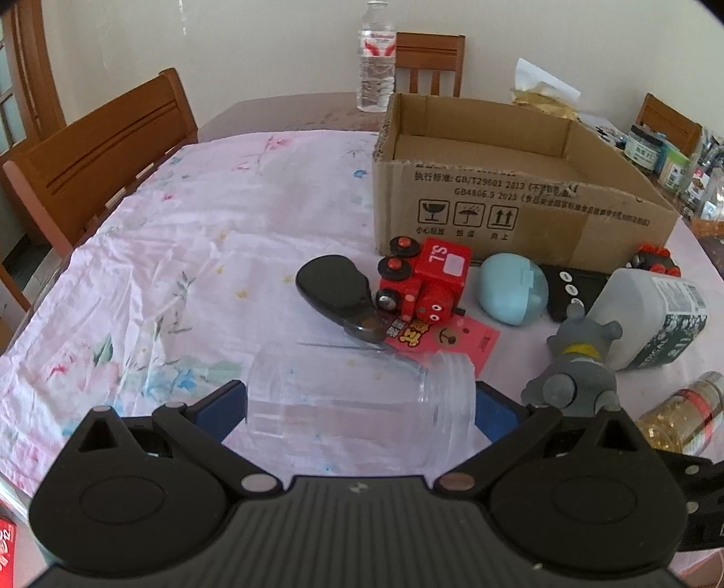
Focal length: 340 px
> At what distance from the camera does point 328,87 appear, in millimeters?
~1148 millimeters
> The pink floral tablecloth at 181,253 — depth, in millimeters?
~251 millimeters
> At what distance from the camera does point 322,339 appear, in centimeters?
~19.8 centimeters
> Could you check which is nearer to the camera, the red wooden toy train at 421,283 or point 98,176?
the red wooden toy train at 421,283
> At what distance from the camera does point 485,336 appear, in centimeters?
~18.4 centimeters
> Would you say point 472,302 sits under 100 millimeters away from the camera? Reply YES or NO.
NO
